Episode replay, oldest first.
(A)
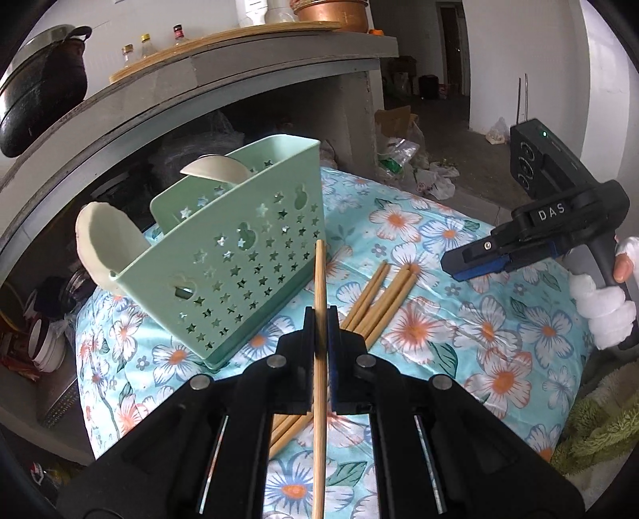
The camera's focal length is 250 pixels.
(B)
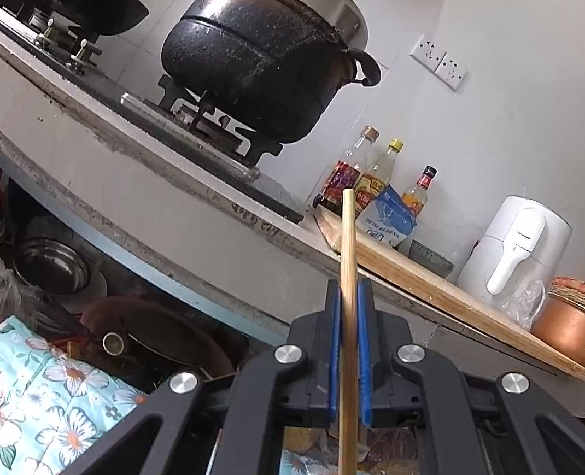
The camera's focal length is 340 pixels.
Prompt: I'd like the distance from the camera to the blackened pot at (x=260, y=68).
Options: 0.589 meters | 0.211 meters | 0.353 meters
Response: 0.353 meters

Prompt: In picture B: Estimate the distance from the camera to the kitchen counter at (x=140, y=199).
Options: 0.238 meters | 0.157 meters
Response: 0.238 meters

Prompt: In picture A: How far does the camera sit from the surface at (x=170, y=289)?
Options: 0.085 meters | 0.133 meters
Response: 0.133 meters

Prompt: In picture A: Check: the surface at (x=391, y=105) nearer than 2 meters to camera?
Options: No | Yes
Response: No

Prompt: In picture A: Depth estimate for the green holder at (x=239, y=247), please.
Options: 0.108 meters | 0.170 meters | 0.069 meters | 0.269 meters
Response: 0.170 meters

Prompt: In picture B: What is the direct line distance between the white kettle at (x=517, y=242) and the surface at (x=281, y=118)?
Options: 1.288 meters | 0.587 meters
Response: 0.587 meters

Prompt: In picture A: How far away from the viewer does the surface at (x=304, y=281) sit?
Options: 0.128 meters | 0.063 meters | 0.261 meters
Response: 0.261 meters

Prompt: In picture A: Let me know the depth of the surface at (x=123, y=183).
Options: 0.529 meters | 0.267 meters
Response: 0.529 meters

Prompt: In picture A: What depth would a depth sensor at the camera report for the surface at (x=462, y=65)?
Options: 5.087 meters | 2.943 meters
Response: 2.943 meters

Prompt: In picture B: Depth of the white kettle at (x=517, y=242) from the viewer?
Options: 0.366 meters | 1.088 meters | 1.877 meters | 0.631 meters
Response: 0.631 meters

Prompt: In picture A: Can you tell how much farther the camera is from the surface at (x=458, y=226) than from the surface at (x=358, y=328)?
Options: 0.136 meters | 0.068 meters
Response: 0.068 meters

